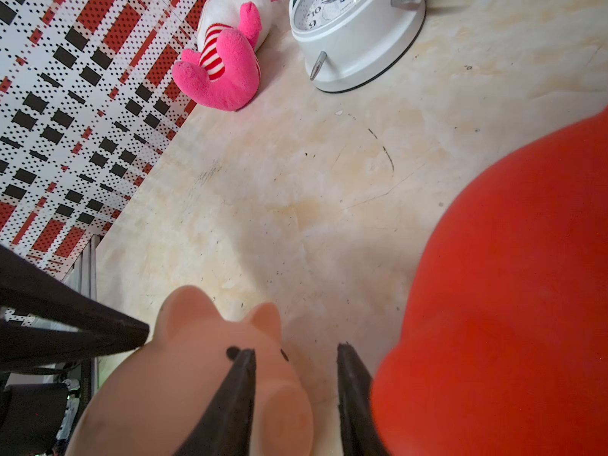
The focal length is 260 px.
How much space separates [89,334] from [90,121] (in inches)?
17.79

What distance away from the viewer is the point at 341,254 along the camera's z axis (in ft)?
0.613

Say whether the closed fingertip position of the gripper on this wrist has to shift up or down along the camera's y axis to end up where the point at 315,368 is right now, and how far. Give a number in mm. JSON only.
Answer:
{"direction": "down", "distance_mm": 35}

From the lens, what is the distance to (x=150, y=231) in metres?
0.370

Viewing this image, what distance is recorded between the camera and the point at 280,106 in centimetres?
30.0

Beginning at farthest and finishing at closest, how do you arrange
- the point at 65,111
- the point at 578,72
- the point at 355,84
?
the point at 65,111
the point at 355,84
the point at 578,72

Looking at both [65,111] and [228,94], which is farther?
[65,111]

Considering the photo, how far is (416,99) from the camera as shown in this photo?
0.659ft

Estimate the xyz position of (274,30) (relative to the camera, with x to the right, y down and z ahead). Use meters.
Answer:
(-0.047, -0.284, 0.387)

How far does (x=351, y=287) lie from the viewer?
17.4 centimetres

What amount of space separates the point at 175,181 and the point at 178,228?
9.5 cm

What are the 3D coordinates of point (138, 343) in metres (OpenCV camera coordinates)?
(-0.091, 0.059, 0.136)

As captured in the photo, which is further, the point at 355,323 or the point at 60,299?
the point at 355,323

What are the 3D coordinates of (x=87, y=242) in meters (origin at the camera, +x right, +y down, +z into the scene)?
(-0.449, 0.028, 0.507)

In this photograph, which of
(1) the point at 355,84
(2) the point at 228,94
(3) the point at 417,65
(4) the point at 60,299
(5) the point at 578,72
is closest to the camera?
(4) the point at 60,299

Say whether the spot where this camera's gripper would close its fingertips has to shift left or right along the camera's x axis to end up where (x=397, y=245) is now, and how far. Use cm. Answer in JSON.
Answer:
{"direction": "right", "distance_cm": 6.4}

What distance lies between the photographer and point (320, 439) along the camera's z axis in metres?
0.151

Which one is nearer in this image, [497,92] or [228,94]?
[497,92]

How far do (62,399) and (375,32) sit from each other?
48.2 cm

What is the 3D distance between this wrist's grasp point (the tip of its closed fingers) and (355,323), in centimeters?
7.7

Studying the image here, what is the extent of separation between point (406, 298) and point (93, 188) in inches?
22.54

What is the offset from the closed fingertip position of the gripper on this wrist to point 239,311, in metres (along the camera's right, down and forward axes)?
(-0.053, 0.018, 0.124)

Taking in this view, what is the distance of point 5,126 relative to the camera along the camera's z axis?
1.208 feet

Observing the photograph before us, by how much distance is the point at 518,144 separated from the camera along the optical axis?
5.98 inches

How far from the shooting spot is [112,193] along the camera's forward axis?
49.2cm

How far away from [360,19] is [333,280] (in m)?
0.191

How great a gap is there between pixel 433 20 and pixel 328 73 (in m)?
0.094
